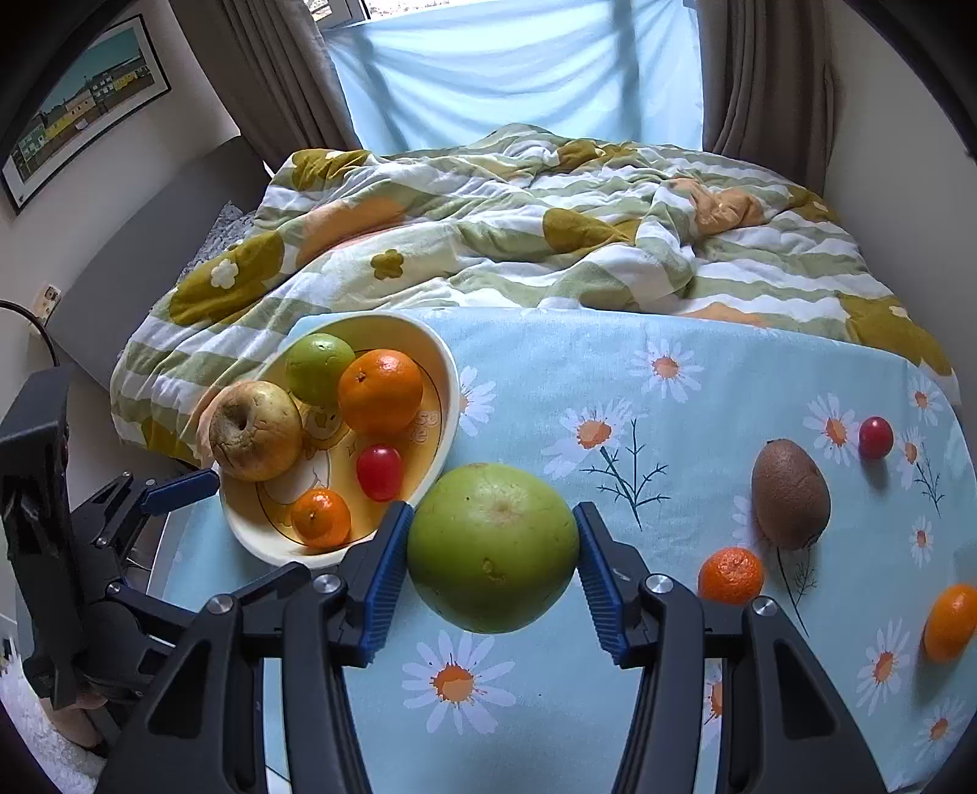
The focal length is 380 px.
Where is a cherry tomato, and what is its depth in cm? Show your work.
Position in the image: (378, 464)
Edges: (379, 444), (379, 501)
Size in the image = 501 − 444 = 57 px
True size ≈ 3.4 cm
Distance = focal length × true size / size in the image = 380 × 3.4 / 57 = 22.7 cm
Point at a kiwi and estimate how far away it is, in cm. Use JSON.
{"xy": [792, 500], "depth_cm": 14.7}
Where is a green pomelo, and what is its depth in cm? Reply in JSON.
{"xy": [493, 541], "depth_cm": 9.0}
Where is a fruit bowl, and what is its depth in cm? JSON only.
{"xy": [256, 508], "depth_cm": 23.5}
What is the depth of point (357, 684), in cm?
17.2
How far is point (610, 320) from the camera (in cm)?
27.5
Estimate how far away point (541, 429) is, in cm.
23.9
